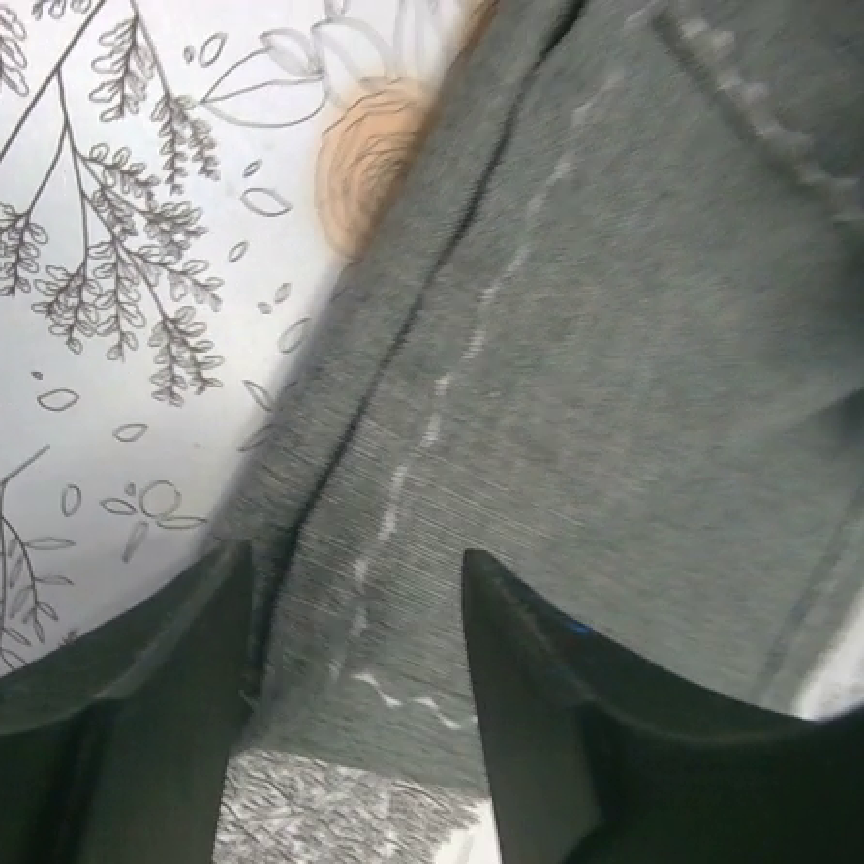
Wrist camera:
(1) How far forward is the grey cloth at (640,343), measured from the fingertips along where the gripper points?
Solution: about 7.7 cm
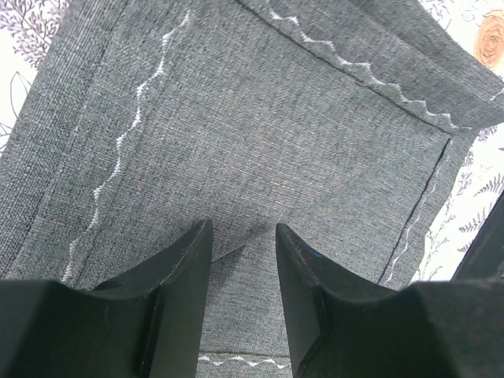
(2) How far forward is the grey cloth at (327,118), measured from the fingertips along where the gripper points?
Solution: about 5.6 cm
